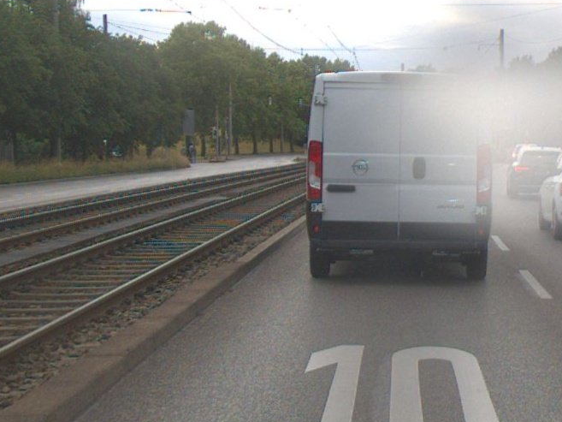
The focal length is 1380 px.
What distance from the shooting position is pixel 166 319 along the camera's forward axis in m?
11.2

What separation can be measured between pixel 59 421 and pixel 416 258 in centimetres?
782

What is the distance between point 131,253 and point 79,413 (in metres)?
11.8

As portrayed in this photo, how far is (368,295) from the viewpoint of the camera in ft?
45.3

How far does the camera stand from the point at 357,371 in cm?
928

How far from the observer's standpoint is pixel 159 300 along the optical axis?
12965mm

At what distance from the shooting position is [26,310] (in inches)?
525

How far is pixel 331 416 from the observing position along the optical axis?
771 cm

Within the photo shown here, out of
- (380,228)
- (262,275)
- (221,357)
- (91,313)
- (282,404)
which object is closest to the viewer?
(282,404)

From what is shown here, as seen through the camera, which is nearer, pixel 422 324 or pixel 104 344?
pixel 104 344

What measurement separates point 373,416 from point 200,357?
7.66 feet

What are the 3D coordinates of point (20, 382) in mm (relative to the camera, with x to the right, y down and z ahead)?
(-1639, 1029, 9053)

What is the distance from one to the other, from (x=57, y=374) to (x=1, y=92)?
215 ft

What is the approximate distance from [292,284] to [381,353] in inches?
185

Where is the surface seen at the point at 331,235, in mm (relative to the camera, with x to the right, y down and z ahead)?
(528, 241, 14307)

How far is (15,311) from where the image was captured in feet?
43.8

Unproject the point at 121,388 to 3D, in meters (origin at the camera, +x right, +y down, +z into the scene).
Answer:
(-0.95, 1.01, 8.52)

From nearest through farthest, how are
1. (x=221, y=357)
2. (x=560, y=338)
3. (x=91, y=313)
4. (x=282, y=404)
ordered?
(x=282, y=404) < (x=221, y=357) < (x=560, y=338) < (x=91, y=313)

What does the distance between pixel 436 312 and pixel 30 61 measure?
210 feet

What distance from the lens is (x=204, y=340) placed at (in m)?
10.8

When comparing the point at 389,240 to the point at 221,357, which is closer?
the point at 221,357

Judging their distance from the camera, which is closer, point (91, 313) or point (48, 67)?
point (91, 313)

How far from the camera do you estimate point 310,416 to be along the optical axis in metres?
7.81
